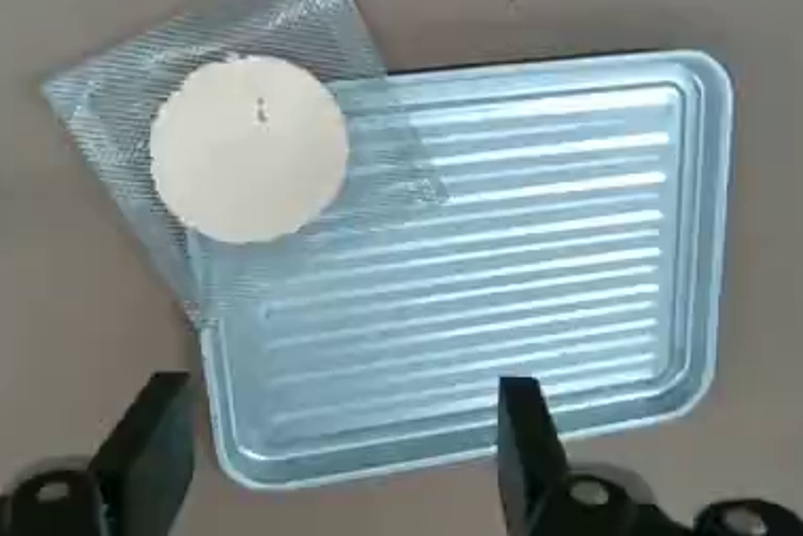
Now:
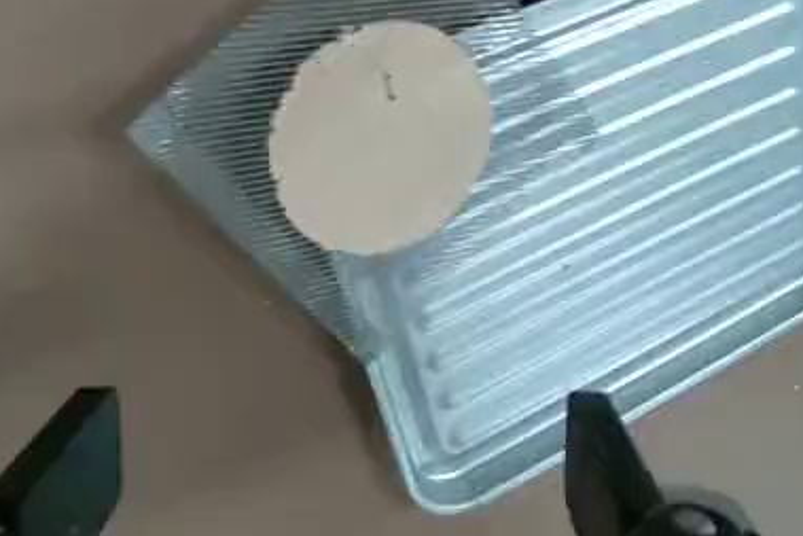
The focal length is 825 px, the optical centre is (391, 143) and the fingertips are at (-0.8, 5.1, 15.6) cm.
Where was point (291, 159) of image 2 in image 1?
[168, 146]
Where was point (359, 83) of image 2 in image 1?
[236, 101]
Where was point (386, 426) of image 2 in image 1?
[209, 392]
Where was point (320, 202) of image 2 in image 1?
[189, 188]
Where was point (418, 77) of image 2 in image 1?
[287, 109]
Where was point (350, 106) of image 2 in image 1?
[226, 117]
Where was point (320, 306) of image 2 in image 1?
[171, 271]
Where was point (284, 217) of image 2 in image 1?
[154, 188]
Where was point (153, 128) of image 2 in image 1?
[62, 90]
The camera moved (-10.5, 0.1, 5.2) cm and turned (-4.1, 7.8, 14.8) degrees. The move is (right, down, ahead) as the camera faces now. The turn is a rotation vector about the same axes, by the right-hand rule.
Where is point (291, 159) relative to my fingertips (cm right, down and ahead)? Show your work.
Match in image 1: (168, 146)
Lens distortion: small
Corrected for the turn = (168, 146) rotated by (4.1, -7.8, -14.8) degrees = (44, 161)
Parallax in x = 44 - 291 = -247 px
Pixels from centre = 44 - 391 = -347 px
Depth = (focal length * move right - pixels from centre * move ahead) / parallax = (825 * (-10.5) - (-347) * 5.2) / (-247) = (-8662.5 - (-1804.4)) / (-247) = -6858.1 / (-247) = 27.8 cm
Right of the camera = (x - centre x) * depth / focal length = (291 - 391) * 27.8 / 825 = -3.4 cm
Down from the camera = (y - centre y) * depth / focal length = (159 - 143) * 27.8 / 825 = 0.5 cm
Offset = (right, down, depth) - fingertips = (-3.4, 0.5, 27.8) - (-0.8, 5.1, 15.6) = (-2.6, -4.6, 12.2) cm
Between the fingers? no
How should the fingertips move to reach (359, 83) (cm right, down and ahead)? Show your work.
Match in image 1: (236, 101)
Lens distortion: small
Corrected for the turn = (236, 101) rotated by (4.1, -7.8, -14.8) degrees = (102, 97)
Parallax in x = 102 - 359 = -257 px
Pixels from centre = 102 - 391 = -289 px
Depth = (focal length * move right - pixels from centre * move ahead) / parallax = (825 * (-10.5) - (-289) * 5.2) / (-257) = (-8662.5 - (-1502.8)) / (-257) = -7159.7 / (-257) = 27.9 cm
Right of the camera = (x - centre x) * depth / focal length = (359 - 391) * 27.9 / 825 = -1.1 cm
Down from the camera = (y - centre y) * depth / focal length = (83 - 143) * 27.9 / 825 = -2.0 cm
Offset = (right, down, depth) - fingertips = (-1.1, -2.0, 27.9) - (-0.8, 5.1, 15.6) = (-0.3, -7.1, 12.3) cm
Between the fingers? no
